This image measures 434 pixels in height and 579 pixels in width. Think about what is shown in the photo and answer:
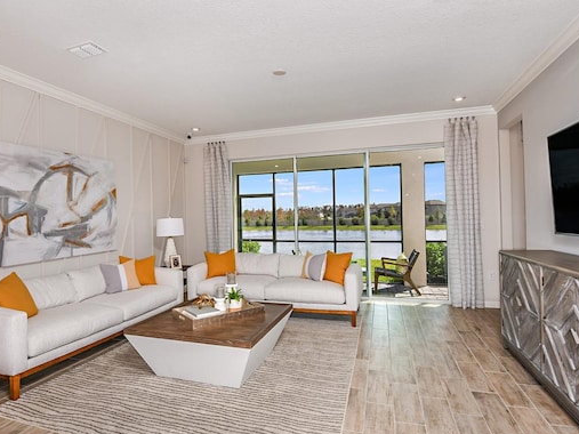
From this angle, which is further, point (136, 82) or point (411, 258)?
point (411, 258)

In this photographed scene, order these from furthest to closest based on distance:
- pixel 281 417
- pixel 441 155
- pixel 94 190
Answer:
pixel 441 155, pixel 94 190, pixel 281 417

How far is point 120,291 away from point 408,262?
13.4ft

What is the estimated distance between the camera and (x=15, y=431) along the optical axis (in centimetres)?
213

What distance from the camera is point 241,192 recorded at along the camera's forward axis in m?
6.39

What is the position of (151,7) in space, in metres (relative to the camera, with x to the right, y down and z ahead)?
(-0.94, -1.42, 2.35)

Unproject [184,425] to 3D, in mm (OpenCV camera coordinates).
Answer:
(-674, 1329, 2233)

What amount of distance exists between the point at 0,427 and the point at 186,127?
438cm

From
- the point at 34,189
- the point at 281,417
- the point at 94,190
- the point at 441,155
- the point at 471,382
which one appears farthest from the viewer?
the point at 441,155

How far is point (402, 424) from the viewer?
230cm

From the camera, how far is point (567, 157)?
9.69ft

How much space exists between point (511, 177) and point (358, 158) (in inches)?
82.6

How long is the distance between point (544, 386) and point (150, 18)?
3.94 meters

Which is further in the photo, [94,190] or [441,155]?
[441,155]

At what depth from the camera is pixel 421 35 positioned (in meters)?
2.96

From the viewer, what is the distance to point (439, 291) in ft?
18.3

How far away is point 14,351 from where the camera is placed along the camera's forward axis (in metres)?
2.46

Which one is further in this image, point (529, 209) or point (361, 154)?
point (361, 154)

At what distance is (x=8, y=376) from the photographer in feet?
8.13

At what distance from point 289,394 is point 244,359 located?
1.37 ft

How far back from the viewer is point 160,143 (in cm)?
563

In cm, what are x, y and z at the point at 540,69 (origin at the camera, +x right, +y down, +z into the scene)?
(240, -142, 359)

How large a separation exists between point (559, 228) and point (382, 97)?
2360mm
